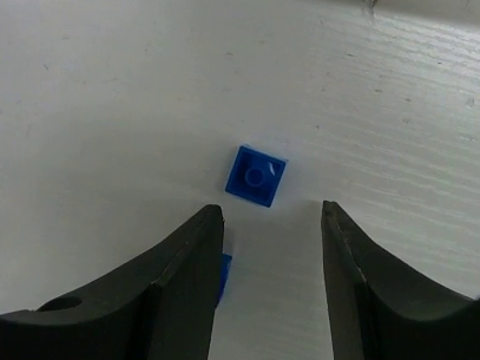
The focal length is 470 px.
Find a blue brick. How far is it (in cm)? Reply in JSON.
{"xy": [257, 172], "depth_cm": 15.4}
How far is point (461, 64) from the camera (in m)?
0.148
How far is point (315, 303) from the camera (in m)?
0.159
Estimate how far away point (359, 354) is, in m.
0.071
